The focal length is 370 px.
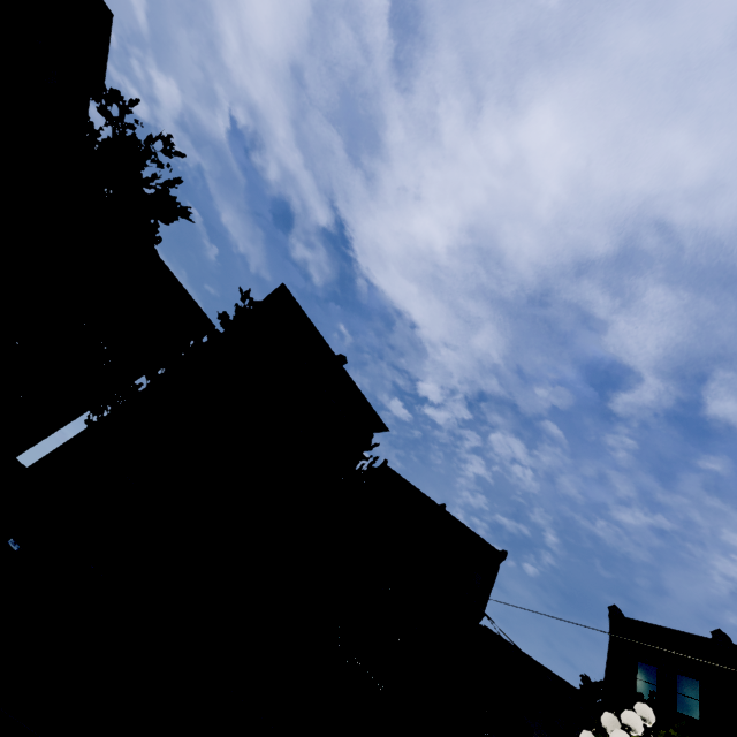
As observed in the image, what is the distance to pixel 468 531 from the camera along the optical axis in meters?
25.2

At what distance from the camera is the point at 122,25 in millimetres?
73562

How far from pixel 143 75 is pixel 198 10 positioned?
1830 centimetres

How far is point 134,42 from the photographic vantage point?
75188 mm

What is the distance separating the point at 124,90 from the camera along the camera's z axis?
76188 mm

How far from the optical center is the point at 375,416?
979 inches

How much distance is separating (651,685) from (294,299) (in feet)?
97.4

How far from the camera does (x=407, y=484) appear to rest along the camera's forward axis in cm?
2603

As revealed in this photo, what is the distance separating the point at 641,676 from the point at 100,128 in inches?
1430

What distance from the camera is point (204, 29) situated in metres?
79.7

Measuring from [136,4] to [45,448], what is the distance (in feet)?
292

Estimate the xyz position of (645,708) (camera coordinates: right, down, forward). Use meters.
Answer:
(3.93, 4.83, 5.23)

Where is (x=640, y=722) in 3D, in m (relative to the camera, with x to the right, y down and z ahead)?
(3.64, 4.73, 4.93)

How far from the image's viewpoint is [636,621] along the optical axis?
22.5m

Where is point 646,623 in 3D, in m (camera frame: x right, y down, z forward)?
(16.66, 15.28, 22.08)

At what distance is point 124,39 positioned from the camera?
74312 mm
